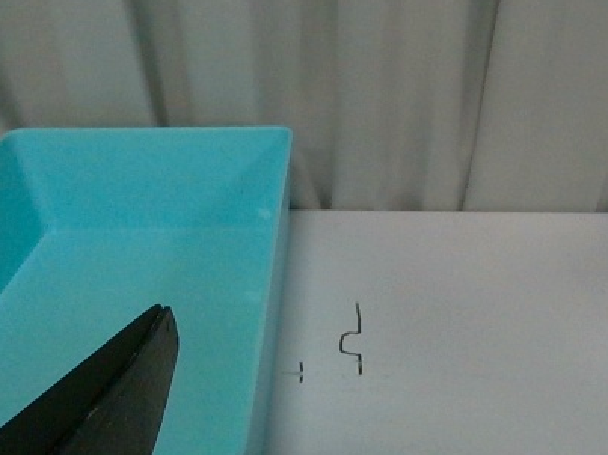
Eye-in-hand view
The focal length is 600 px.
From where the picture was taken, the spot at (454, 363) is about 43.1 cm away.
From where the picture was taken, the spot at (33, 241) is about 55.4 cm away.
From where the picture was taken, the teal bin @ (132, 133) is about 51.1 cm away.
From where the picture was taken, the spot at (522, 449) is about 37.5 cm away.
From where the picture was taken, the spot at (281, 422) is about 39.9 cm away.
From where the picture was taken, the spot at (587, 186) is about 55.1 cm away.
